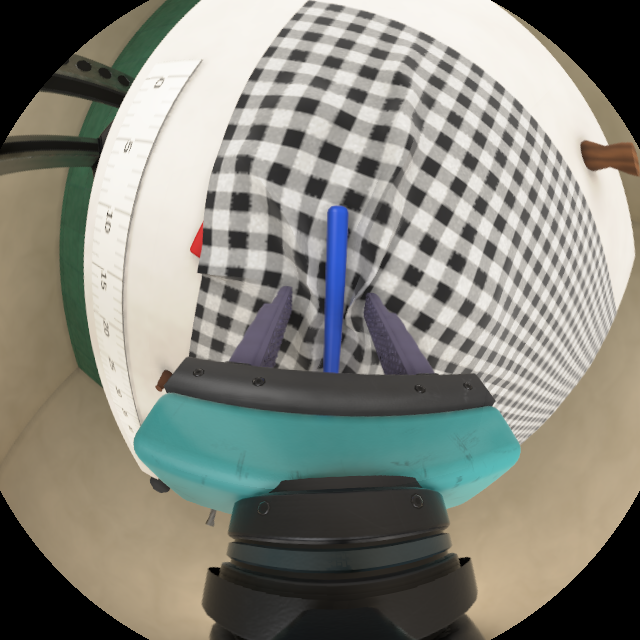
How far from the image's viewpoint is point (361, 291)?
18.5 centimetres

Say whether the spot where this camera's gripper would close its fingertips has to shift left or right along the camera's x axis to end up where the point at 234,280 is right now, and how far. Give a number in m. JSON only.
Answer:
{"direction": "left", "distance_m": 0.087}

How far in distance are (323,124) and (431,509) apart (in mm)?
224

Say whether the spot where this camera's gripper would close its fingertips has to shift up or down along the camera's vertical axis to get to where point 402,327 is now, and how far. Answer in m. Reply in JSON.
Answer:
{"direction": "down", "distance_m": 0.023}

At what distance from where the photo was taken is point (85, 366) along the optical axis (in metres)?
1.34

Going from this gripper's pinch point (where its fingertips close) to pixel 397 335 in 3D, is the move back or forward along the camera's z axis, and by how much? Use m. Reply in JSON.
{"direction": "back", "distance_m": 0.078}

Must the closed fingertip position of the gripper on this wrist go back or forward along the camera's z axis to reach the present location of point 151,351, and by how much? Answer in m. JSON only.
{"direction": "forward", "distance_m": 0.037}

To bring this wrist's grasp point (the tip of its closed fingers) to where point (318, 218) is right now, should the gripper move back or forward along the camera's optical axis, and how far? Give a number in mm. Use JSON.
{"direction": "back", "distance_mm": 35}

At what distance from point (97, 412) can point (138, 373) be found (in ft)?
7.68

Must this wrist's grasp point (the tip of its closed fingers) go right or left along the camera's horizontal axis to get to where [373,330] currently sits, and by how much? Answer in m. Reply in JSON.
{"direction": "right", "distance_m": 0.034}

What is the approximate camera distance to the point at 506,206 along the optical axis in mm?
152

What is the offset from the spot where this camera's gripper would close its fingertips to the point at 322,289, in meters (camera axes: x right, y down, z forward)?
(-0.006, -0.010, -0.008)

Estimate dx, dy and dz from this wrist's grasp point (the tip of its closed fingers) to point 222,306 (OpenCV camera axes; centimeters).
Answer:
(-10.9, 0.4, 0.4)

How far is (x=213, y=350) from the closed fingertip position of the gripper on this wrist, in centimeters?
14.8

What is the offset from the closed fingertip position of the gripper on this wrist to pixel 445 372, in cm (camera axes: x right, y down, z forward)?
(14.0, 8.0, 1.6)

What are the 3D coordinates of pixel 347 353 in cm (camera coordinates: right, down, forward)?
(2.9, 3.6, 22.9)

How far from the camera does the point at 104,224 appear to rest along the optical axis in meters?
0.16

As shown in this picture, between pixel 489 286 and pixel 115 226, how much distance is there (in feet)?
1.40

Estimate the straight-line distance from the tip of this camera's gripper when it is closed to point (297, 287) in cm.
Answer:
3.2

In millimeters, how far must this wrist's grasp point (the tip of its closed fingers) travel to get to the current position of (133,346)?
296
